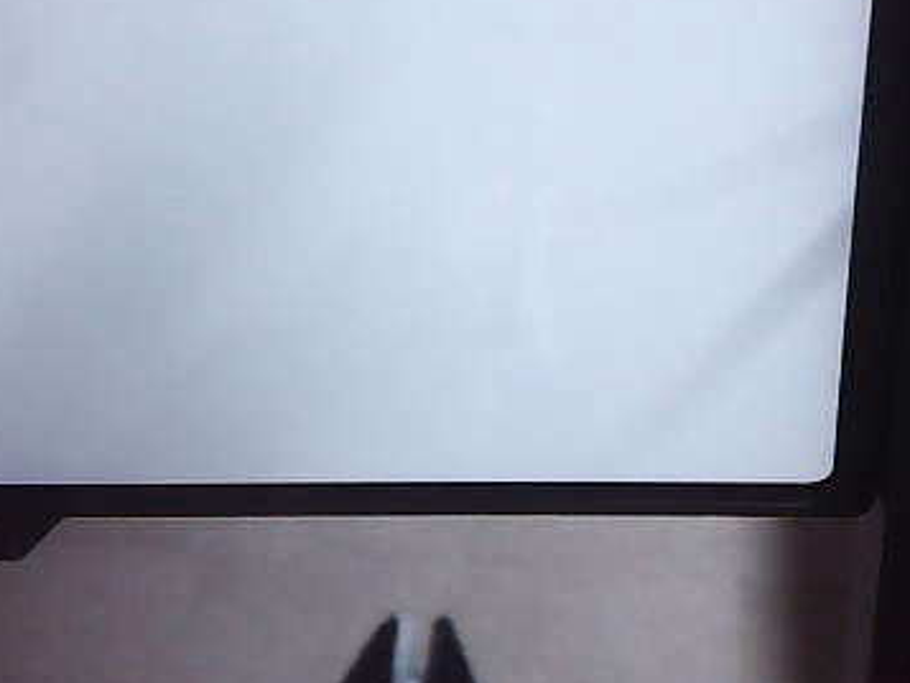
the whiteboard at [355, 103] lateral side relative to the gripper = left
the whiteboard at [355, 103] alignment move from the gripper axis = 54 millimetres left, 98 millimetres down
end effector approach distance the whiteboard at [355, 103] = 280 millimetres
